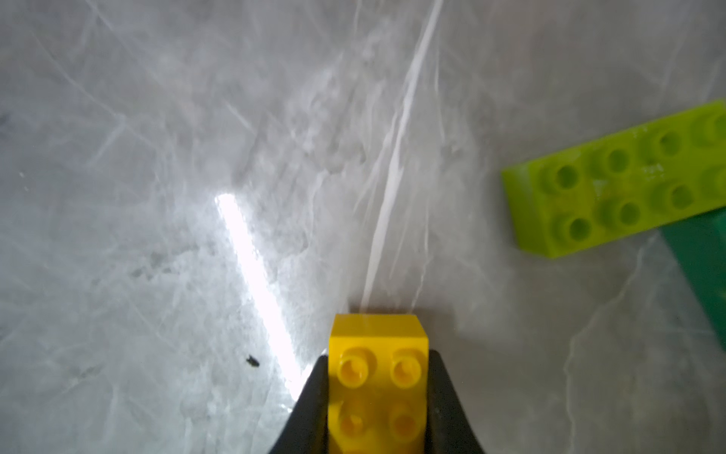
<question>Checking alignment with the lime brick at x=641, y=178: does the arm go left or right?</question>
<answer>right</answer>
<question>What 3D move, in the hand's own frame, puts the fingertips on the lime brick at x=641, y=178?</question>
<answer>right: 9.2 cm, up: 6.3 cm, forward: 2.0 cm</answer>
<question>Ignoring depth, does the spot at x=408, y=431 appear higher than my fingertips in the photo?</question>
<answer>no</answer>
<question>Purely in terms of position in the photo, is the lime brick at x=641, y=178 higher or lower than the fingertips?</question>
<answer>higher</answer>
